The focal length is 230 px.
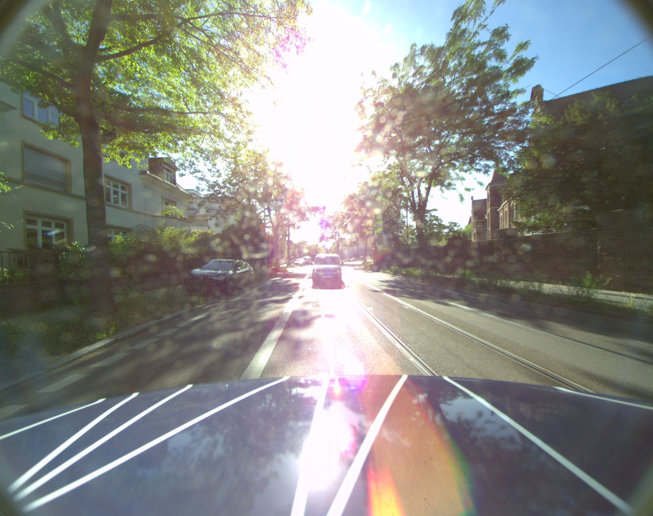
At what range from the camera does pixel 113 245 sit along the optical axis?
13081 millimetres

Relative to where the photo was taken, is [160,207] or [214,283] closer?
[214,283]

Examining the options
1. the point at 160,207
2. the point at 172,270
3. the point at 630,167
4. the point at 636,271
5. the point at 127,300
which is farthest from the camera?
the point at 160,207

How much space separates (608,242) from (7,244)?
935 inches

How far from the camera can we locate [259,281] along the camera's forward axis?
16111mm

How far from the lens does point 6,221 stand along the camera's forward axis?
9.83m

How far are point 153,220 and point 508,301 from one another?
76.8 feet

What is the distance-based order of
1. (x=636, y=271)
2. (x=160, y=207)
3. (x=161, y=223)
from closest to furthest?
(x=636, y=271), (x=161, y=223), (x=160, y=207)

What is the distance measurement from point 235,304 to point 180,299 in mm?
1867

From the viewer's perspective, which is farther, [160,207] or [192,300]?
[160,207]

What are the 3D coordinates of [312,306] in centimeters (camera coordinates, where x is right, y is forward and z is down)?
(-52, 796, 159)

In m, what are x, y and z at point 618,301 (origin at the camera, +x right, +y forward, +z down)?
(8.80, 6.94, 1.26)

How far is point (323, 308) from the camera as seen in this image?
7.74 metres

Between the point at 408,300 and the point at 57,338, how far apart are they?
30.6ft

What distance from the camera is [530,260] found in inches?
438

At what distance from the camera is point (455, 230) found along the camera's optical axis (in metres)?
76.5

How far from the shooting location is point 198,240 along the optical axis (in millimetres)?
21503

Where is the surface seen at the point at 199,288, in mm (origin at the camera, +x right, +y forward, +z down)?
(-5338, 9547, 1163)

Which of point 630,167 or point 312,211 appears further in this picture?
point 312,211

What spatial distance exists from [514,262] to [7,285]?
1937cm

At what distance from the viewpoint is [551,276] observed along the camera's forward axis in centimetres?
1017

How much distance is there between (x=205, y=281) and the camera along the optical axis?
9.50 m

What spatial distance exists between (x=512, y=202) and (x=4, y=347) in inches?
864
